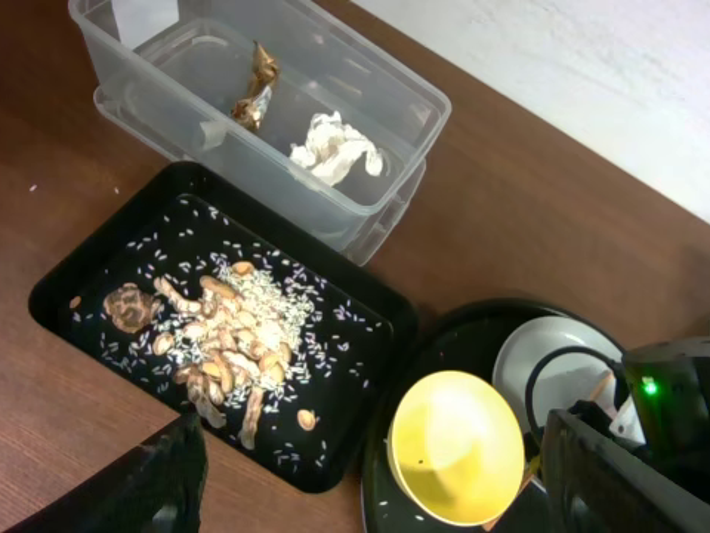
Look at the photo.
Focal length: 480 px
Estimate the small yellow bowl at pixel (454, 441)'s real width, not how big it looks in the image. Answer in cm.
~12.3 centimetres
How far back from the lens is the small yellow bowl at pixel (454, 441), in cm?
~43.4 centimetres
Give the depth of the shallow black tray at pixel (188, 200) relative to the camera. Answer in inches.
~18.1 inches
